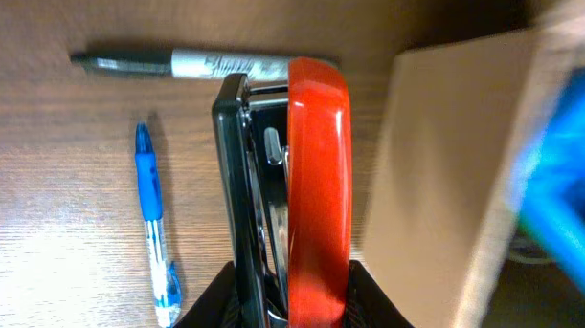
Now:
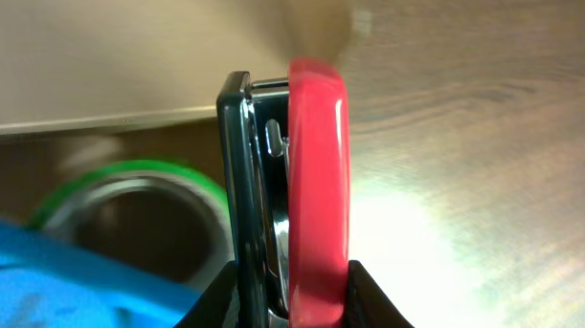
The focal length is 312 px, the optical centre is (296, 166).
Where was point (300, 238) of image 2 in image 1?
moved
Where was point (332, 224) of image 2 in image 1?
moved
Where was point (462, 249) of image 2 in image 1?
out of view
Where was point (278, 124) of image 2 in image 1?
moved
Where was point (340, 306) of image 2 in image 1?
moved
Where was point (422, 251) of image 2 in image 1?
out of view
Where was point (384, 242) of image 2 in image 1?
out of view
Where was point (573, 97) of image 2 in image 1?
out of view
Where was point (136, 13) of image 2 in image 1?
out of view
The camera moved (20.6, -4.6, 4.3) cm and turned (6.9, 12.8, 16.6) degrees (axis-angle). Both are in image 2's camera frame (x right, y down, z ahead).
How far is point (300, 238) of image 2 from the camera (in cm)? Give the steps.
Same point in image 1: it moved, so can't triangulate
Estimated depth: about 7.4 cm
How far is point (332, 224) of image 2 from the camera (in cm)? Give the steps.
Same point in image 1: it moved, so can't triangulate
Estimated depth: about 7.4 cm
